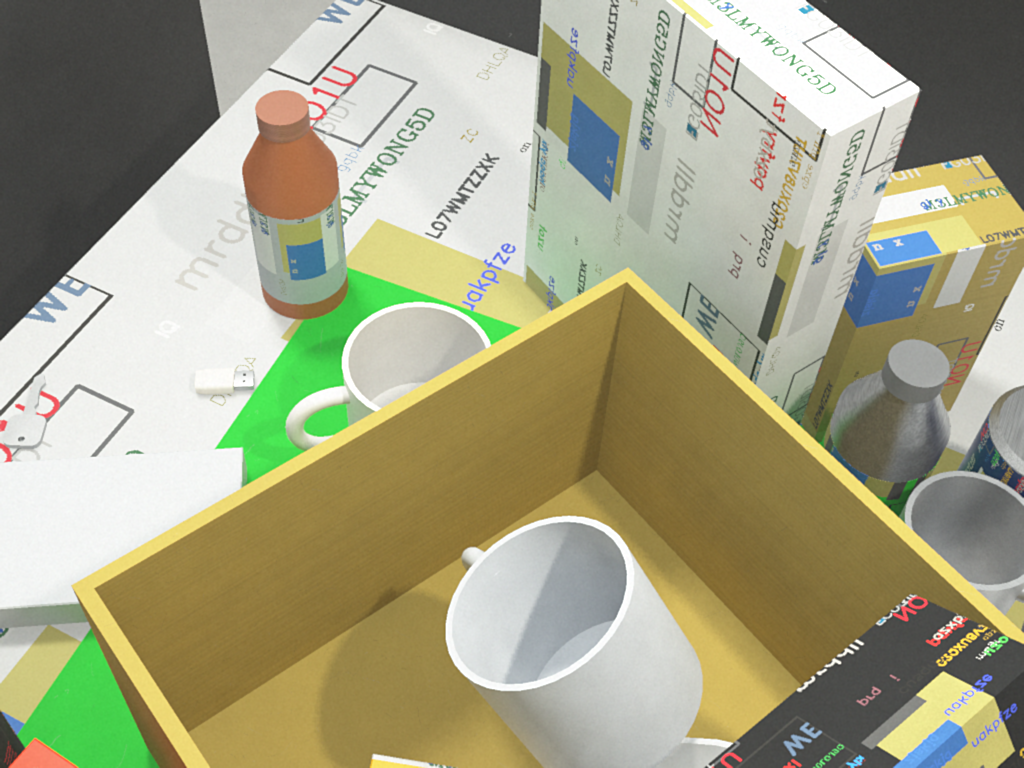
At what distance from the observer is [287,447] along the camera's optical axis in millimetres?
787

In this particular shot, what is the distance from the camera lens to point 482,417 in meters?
0.65

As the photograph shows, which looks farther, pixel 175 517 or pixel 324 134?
pixel 324 134

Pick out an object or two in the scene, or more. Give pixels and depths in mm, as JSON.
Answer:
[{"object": "USB stick", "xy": [223, 381], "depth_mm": 806}, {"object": "bottle", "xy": [295, 210], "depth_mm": 771}]

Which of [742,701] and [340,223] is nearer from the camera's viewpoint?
[742,701]

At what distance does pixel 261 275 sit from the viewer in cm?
83.4

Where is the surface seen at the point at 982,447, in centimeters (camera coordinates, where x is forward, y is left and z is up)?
(67.7, -24.2, -3.3)

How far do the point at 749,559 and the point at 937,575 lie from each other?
13.8cm

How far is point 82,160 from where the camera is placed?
1.11 meters

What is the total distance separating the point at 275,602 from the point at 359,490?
0.243 feet

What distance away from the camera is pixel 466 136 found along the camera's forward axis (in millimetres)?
961

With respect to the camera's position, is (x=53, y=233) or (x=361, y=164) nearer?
(x=361, y=164)

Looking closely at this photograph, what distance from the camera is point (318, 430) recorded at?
2.611 feet

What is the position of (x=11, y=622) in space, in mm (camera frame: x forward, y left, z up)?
(704, 267, -127)

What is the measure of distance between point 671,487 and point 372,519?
17.0 centimetres

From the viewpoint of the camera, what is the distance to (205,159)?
93.6 cm

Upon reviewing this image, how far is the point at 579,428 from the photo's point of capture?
72.9 cm

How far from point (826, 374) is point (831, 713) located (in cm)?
30.7
